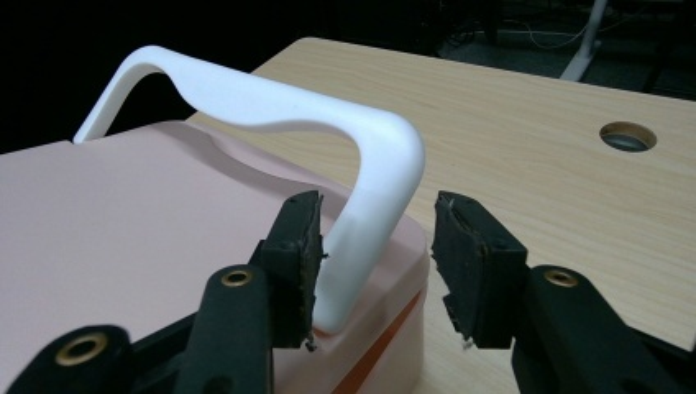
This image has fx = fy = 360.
1. Tell me how far into the scene the surface at (534, 38) sits, measured from the camera. A rough figure will do.
1671 mm
2. How far away does the surface at (567, 324) sit from the point where this was shot? A rough figure will do.
58 mm
3. What depth would a depth sensor at the camera report for the surface at (237, 289)? A rough figure will do.
67 mm
4. Quick check: how far is the surface at (567, 324) from the surface at (320, 150)? A rough figure will do.
403 mm
5. What is the distance between the camera and the surface at (613, 140)? A rough figure will do.
389 mm
6. From the camera's point of view, is the surface at (488, 174) or the surface at (320, 150) farther away?
the surface at (320, 150)
7. Camera-to-surface at (591, 297) range? A rough figure will do.
65 mm
